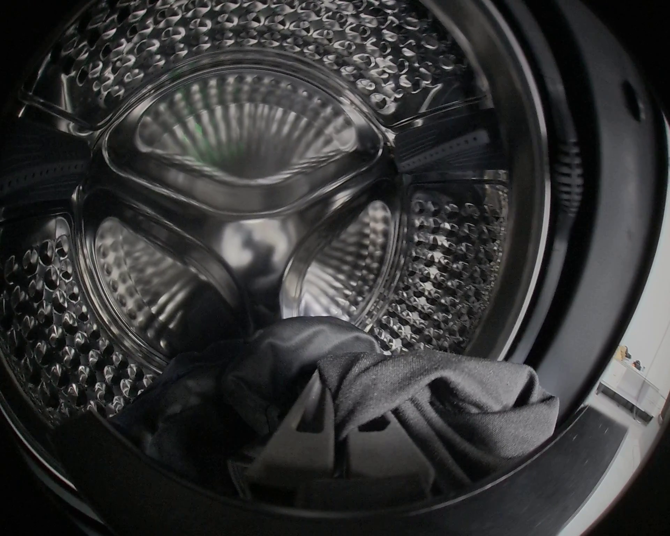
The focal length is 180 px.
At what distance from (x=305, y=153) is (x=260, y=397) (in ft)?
0.906

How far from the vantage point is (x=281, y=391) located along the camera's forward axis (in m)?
0.143

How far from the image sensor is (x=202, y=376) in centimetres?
13.2

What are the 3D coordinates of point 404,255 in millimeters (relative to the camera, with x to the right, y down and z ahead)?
(126, -20, 318)

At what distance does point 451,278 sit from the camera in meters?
0.245

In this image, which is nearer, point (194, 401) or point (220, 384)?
point (194, 401)

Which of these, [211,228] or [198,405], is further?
[211,228]

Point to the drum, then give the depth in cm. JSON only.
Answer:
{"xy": [244, 139], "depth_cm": 17.4}

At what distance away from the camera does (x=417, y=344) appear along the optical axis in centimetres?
26.2

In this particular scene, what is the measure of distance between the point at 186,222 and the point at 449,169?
0.328 metres

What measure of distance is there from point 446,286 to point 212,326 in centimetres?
34.2

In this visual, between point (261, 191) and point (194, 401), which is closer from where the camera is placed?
point (194, 401)

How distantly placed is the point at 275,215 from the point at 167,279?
6.41 inches

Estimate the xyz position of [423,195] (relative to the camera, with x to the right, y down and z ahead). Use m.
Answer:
(0.142, -0.116, 0.264)

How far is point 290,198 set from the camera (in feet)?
0.673

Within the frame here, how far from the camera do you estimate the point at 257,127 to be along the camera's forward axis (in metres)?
0.179

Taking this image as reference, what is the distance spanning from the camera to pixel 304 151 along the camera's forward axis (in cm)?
21.2

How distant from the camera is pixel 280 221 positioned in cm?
20.4
